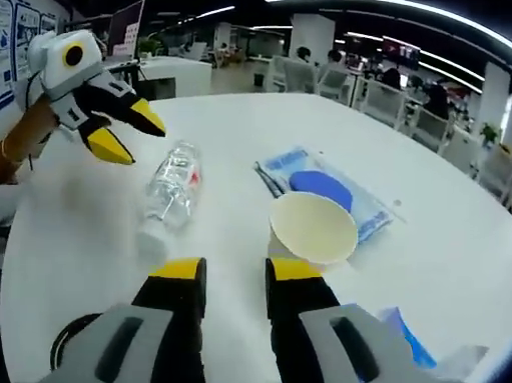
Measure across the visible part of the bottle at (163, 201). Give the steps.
Actual span ≈ 5.5 cm
Endpoints: (144, 196), (192, 210)
Span in the image = √((192 - 144)² + (210 - 196)²) = 50 px
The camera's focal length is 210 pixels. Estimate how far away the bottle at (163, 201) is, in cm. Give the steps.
Distance = focal length · actual span / span in the image = 210 · 5.5 / 50 = 23.1 cm
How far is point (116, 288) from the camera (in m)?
0.157
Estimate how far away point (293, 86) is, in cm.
177.5
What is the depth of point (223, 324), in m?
0.145
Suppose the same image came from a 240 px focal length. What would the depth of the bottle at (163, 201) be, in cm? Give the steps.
Distance = focal length · actual span / span in the image = 240 · 5.5 / 50 = 26.4 cm
